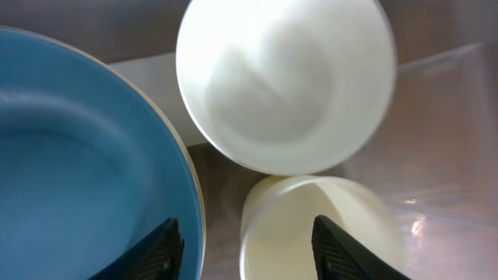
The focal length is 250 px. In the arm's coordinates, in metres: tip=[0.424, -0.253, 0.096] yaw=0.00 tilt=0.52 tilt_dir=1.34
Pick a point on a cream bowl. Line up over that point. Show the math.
Cream bowl: pixel (288, 78)
Spot straight below the gripper: (231, 189)
Gap right in the picture ~ 0.039 m
Gap up in the picture ~ 0.084 m
Picture right, in the arm's axes = (cos(yaw), sin(yaw)) = (cos(0.00), sin(0.00)) = (1.000, 0.000)
Picture up, in the arm's axes = (-sin(yaw), cos(yaw)) = (0.000, 1.000)
Move = gap right * picture right + gap up * picture up = 0.039 * (1.000, 0.000) + 0.084 * (0.000, 1.000) = (0.039, 0.084) m
New position = tip + move = (0.424, -0.253) + (0.039, 0.084) = (0.463, -0.169) m
Distance to move = sqrt(0.039**2 + 0.084**2) = 0.093 m
Lined up already (within 0.02 m)? 0.093 >= 0.02, so no
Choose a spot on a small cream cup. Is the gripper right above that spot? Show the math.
Small cream cup: pixel (296, 225)
Spot straight below the gripper: (231, 189)
Gap right in the picture ~ 0.050 m
Gap up in the picture ~ -0.028 m
Picture right, in the arm's axes = (cos(yaw), sin(yaw)) = (cos(0.00), sin(0.00)) = (1.000, 0.000)
Picture up, in the arm's axes = (-sin(yaw), cos(yaw)) = (0.000, 1.000)
Move = gap right * picture right + gap up * picture up = 0.050 * (1.000, 0.000) + (-0.028) * (0.000, 1.000) = (0.050, -0.028) m
New position = tip + move = (0.424, -0.253) + (0.050, -0.028) = (0.474, -0.281) m
Distance to move = sqrt(0.050**2 + (-0.028)**2) = 0.057 m
Lined up (within 0.02 m)? 0.057 >= 0.02, so no
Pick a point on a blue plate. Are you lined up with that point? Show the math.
Blue plate: pixel (78, 155)
Spot straight below the gripper: (231, 189)
Gap right in the picture ~ -0.101 m
Gap up in the picture ~ 0.026 m
Picture right, in the arm's axes = (cos(yaw), sin(yaw)) = (cos(0.00), sin(0.00)) = (1.000, 0.000)
Picture up, in the arm's axes = (-sin(yaw), cos(yaw)) = (0.000, 1.000)
Move = gap right * picture right + gap up * picture up = -0.101 * (1.000, 0.000) + 0.026 * (0.000, 1.000) = (-0.101, 0.026) m
New position = tip + move = (0.424, -0.253) + (-0.101, 0.026) = (0.323, -0.227) m
Distance to move = sqrt((-0.101)**2 + 0.026**2) = 0.104 m
Lined up (within 0.02 m)? 0.104 >= 0.02, so no
